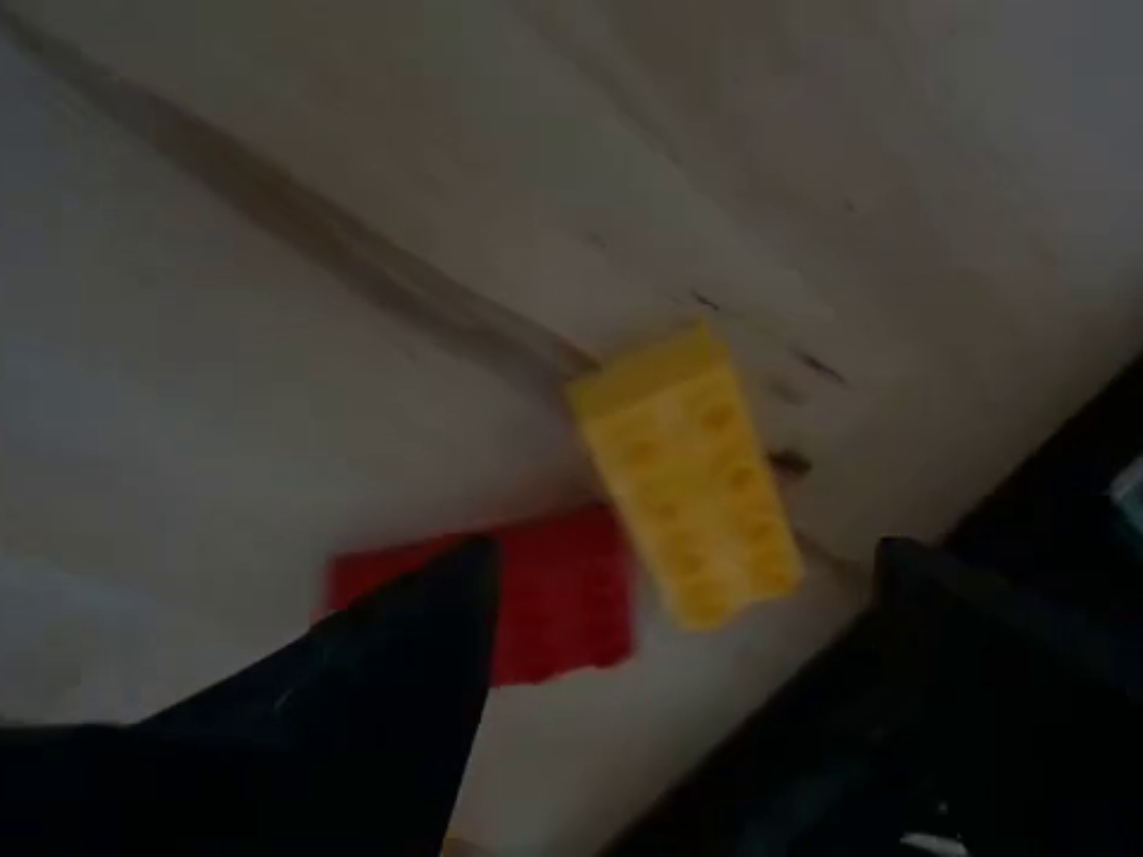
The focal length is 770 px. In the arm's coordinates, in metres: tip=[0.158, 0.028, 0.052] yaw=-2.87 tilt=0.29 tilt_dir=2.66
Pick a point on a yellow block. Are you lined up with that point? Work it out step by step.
Yellow block: pixel (686, 477)
Spot straight below the gripper: (620, 387)
Gap right in the picture ~ 0.013 m
Gap up in the picture ~ -0.018 m
Picture right, in the arm's axes = (cos(yaw), sin(yaw)) = (cos(-2.87), sin(-2.87)) = (-0.963, -0.268)
Picture up, in the arm's axes = (-sin(yaw), cos(yaw)) = (0.268, -0.963)
Move = gap right * picture right + gap up * picture up = 0.013 * (-0.963, -0.268) + (-0.018) * (0.268, -0.963) = (-0.017, 0.014) m
Goal = tip + move = (0.158, 0.028) + (-0.017, 0.014) = (0.141, 0.042) m
Length of the move = sqrt((-0.017)**2 + 0.014**2) = 0.022 m
Lined up (within 0.02 m)? 0.022 >= 0.02, so no
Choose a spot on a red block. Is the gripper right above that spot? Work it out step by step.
Red block: pixel (563, 598)
Spot straight below the gripper: (620, 387)
Gap right in the picture ~ -0.014 m
Gap up in the picture ~ -0.047 m
Picture right, in the arm's axes = (cos(yaw), sin(yaw)) = (cos(-2.87), sin(-2.87)) = (-0.963, -0.268)
Picture up, in the arm's axes = (-sin(yaw), cos(yaw)) = (0.268, -0.963)
Move = gap right * picture right + gap up * picture up = -0.014 * (-0.963, -0.268) + (-0.047) * (0.268, -0.963) = (0.001, 0.049) m
Goal = tip + move = (0.158, 0.028) + (0.001, 0.049) = (0.159, 0.077) m
Length of the move = sqrt(0.001**2 + 0.049**2) = 0.049 m
Lined up (within 0.02 m)? 0.049 >= 0.02, so no
